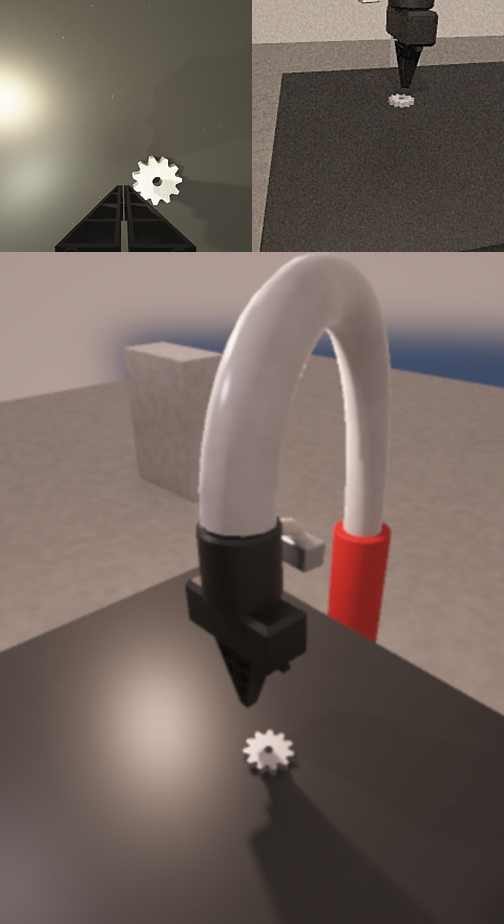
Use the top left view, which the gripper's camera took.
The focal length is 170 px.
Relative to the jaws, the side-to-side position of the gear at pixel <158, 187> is 3 cm to the right.
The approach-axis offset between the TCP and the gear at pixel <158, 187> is 3 cm.
